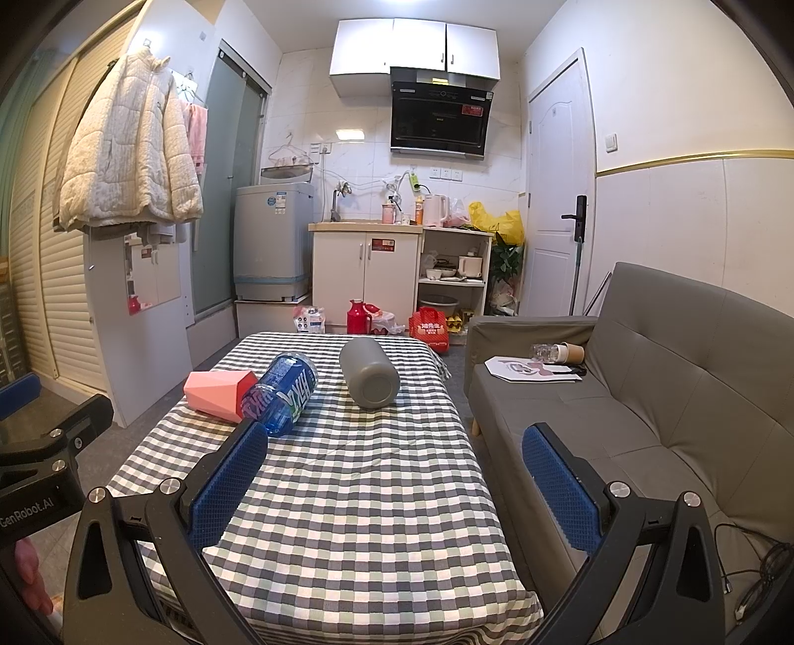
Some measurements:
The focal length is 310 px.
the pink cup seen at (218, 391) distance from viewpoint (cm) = 32.3
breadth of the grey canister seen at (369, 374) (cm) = 6.6
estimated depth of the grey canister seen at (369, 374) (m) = 0.389
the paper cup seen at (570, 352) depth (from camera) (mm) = 1069
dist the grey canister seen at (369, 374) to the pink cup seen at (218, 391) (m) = 0.196
